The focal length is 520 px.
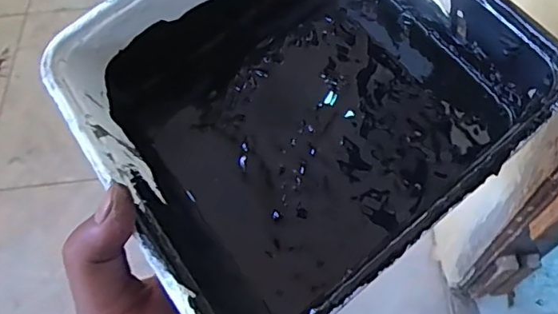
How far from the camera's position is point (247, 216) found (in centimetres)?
29.1

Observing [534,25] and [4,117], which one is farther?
[4,117]

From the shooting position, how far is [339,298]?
21.3cm

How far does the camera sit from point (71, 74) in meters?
0.29

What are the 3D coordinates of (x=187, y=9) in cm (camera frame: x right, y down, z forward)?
(-5.3, -8.8, 31.0)

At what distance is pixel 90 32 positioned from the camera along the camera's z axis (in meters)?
0.29

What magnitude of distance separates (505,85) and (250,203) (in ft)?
0.50

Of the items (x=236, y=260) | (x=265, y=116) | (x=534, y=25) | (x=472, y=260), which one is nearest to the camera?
(x=534, y=25)

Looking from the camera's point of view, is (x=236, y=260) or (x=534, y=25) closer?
(x=534, y=25)

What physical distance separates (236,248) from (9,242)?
78.8cm

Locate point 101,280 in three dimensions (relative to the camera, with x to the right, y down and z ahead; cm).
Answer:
(-7.2, 4.9, 23.8)

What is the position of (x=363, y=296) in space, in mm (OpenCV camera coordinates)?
(132, 208, 818)

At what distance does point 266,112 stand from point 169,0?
3.31 inches

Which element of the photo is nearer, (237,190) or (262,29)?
(237,190)

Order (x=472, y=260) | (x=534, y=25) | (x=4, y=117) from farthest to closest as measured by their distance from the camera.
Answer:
(x=4, y=117) > (x=472, y=260) > (x=534, y=25)

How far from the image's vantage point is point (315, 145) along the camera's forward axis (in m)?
0.30

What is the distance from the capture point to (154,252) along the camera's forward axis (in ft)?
0.79

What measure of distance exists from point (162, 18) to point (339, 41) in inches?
4.12

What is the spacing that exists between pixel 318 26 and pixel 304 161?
0.289 feet

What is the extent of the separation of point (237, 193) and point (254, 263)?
0.04 m

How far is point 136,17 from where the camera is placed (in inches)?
11.69

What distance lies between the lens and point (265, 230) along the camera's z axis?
29.1cm

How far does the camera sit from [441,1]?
26.6cm
